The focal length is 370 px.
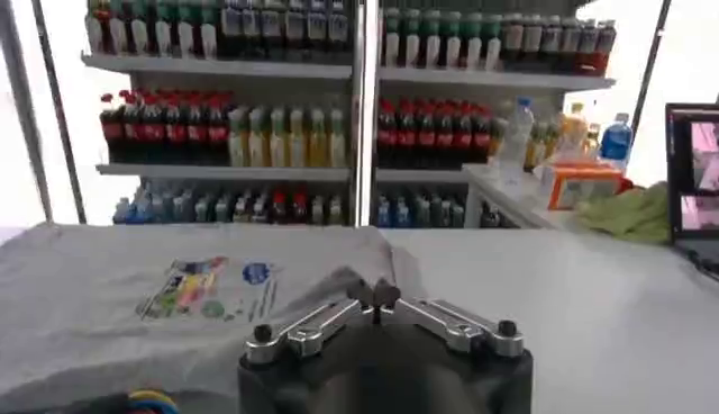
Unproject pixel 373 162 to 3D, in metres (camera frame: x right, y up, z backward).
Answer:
(0.032, 0.173, -1.258)

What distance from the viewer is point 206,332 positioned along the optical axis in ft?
1.23

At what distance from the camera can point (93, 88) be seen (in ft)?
6.00

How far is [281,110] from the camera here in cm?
136.5

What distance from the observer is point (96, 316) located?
387mm

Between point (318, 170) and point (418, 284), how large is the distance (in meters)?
0.93

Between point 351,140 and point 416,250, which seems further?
point 351,140

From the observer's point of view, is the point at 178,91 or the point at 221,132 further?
the point at 178,91

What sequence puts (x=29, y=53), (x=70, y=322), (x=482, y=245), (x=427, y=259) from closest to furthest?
1. (x=70, y=322)
2. (x=427, y=259)
3. (x=482, y=245)
4. (x=29, y=53)

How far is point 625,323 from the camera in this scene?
419mm

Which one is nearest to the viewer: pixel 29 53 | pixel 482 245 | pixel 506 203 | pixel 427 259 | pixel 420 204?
pixel 427 259

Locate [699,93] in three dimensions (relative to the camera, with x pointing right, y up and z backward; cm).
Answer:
(181.6, 64.7, -199.3)

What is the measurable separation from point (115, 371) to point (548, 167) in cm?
84.6

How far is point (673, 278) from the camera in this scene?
530 mm

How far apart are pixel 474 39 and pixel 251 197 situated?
102.2cm

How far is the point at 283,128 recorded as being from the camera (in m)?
1.33

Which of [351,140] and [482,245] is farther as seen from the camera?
[351,140]

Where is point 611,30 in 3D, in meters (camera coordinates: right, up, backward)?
(0.892, 0.656, -1.323)

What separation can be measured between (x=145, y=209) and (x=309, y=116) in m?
0.70

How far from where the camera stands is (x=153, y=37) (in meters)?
1.24

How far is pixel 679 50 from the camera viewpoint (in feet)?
6.38

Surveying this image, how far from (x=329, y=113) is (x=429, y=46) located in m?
0.42

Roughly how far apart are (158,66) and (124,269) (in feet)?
3.31
